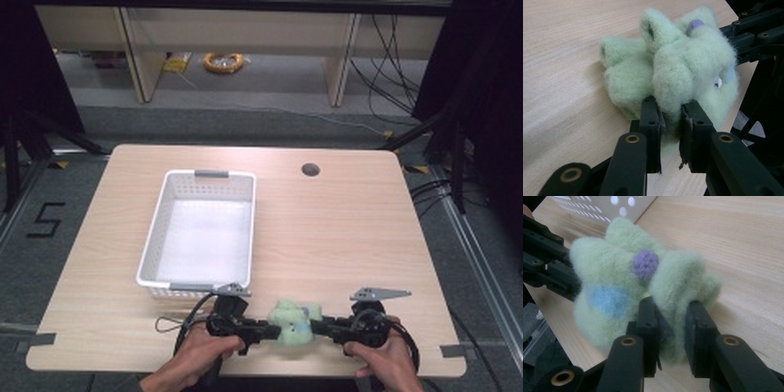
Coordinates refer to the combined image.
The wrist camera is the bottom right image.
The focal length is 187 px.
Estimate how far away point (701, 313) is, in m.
0.080
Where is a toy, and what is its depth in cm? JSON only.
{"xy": [611, 268], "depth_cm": 9.6}
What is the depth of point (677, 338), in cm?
9.0
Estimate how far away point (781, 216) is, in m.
0.135
